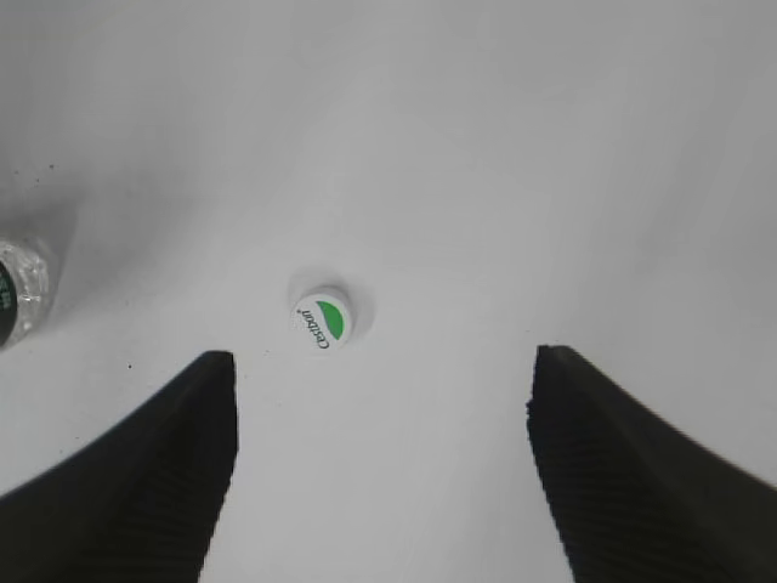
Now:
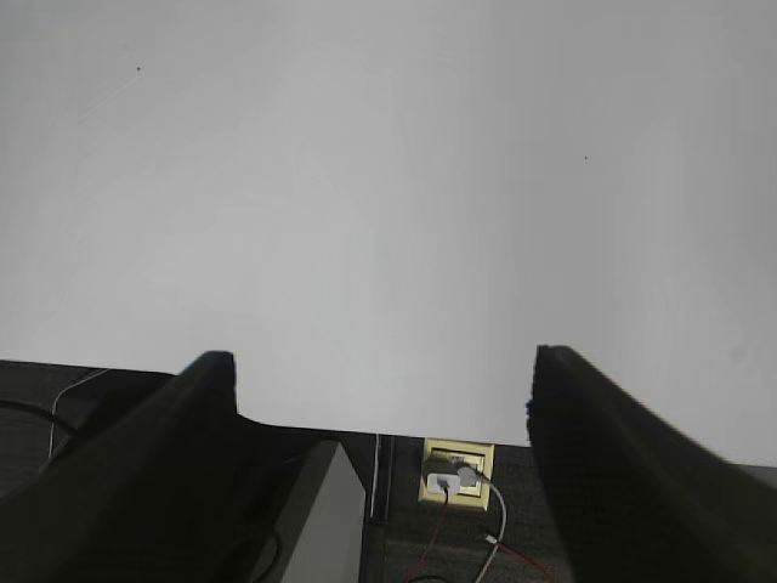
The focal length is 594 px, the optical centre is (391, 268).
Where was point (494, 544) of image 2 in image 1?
out of view
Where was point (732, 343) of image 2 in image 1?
out of view
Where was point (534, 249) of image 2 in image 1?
out of view
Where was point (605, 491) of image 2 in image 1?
on the gripper
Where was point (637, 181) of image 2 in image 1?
out of view
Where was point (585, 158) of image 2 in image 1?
out of view
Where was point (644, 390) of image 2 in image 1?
out of view
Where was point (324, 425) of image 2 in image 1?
out of view
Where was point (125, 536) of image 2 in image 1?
on the gripper
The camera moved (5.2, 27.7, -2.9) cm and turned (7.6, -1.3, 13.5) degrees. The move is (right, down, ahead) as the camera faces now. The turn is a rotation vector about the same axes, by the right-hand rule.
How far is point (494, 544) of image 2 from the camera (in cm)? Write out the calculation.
In image 1: out of view, so can't triangulate
Depth ≈ 104.6 cm
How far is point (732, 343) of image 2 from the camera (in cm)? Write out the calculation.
In image 1: out of view, so can't triangulate
Depth ≈ 31.5 cm
